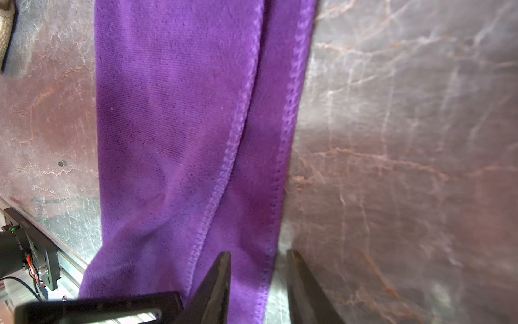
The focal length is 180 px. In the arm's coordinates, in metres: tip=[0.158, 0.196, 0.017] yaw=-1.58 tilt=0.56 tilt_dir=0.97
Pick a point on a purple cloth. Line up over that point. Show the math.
Purple cloth: at (197, 65)
Where the gripper would land: (264, 253)
Offset right in the picture ≈ -0.042 m
Offset up in the picture ≈ 0.098 m
Picture right, in the arm's axes = (cos(yaw), sin(yaw)) = (cos(-1.58), sin(-1.58)) = (-0.009, -1.000)
Picture up, in the arm's axes = (-sin(yaw), cos(yaw)) = (1.000, -0.009)
Move = offset right × picture right + offset up × picture up = -0.042 × (-0.009, -1.000) + 0.098 × (1.000, -0.009) = (0.098, 0.041) m
Goal = tip + move = (0.158, 0.196) + (0.098, 0.041) = (0.256, 0.237) m
Length of the move = √(0.098² + 0.041²) = 0.106 m
Lined up to begin with (within 0.02 m)? 0.106 ≥ 0.02, so no
